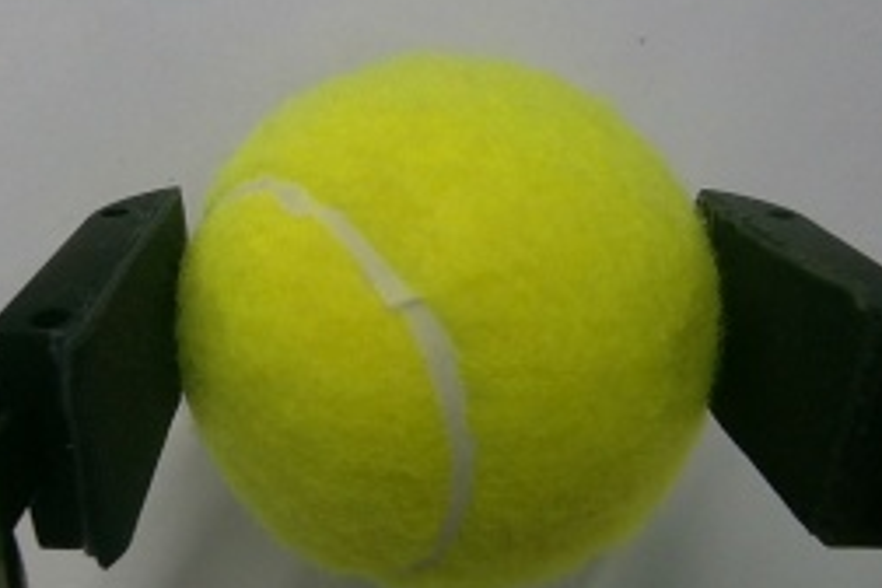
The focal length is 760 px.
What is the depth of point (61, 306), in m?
0.079
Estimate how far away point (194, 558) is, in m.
0.121
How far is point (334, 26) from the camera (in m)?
0.150
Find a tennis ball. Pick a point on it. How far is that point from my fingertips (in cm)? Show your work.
Where the fingertips would meet: at (421, 275), depth ≈ 10.8 cm
Tennis ball: at (446, 313), depth ≈ 7.8 cm
Ahead = object depth - fingertip depth = 7.8 - 10.8 = -3.0 cm
Right of the fingertips ≈ 0.1 cm
Down from the fingertips ≈ 0.5 cm
Distance = sqrt(ahead^2 + right^2 + down^2) = sqrt((-3.0)^2 + 0.1^2 + 0.5^2) = 3.0 cm
